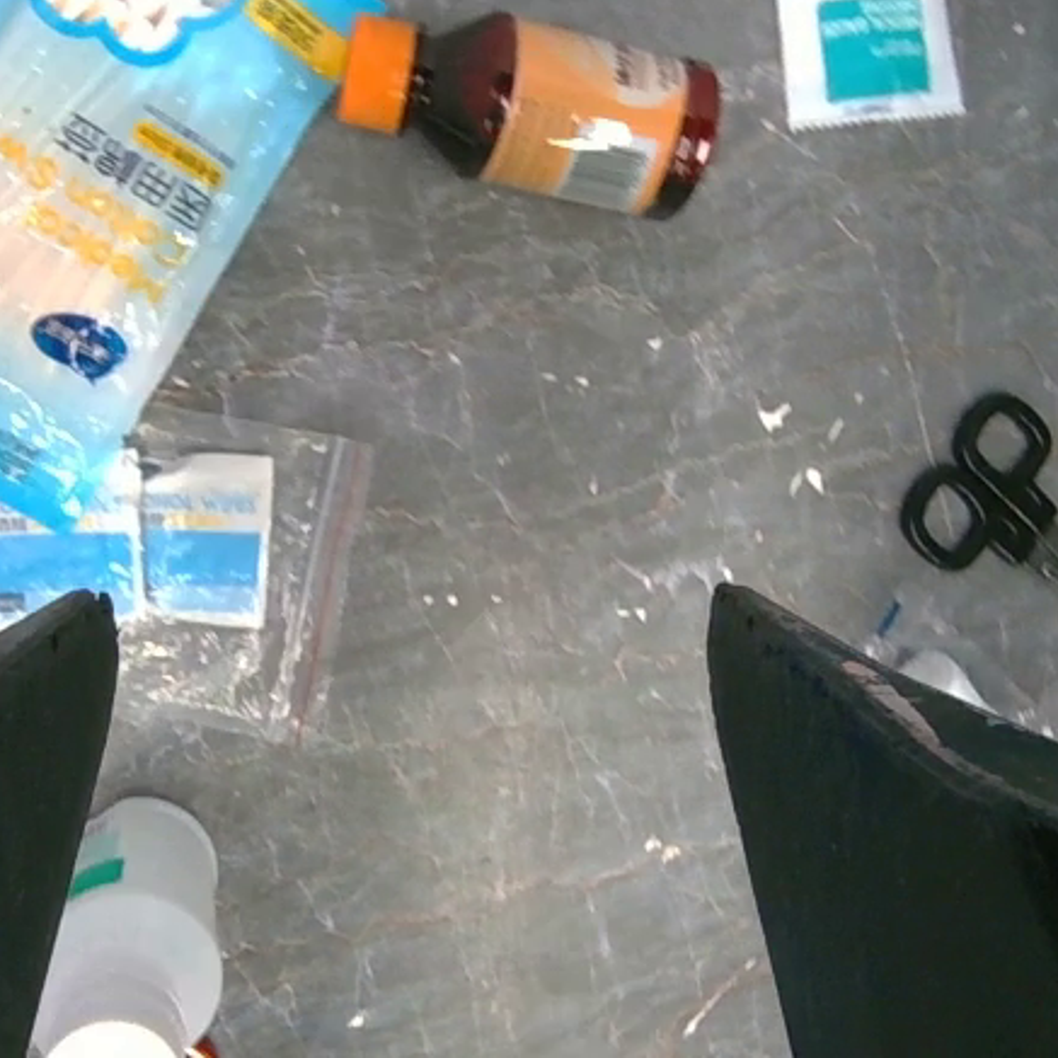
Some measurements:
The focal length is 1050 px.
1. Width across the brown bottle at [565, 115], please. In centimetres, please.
I'd say 4.1 centimetres.
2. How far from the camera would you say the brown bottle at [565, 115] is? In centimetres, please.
Close to 27.0 centimetres.
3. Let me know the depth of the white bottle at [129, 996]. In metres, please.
Maybe 0.214 metres.
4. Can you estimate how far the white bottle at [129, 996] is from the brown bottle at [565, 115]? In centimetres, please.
They're about 23.0 centimetres apart.
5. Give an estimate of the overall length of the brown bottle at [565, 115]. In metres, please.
I'd say 0.098 metres.
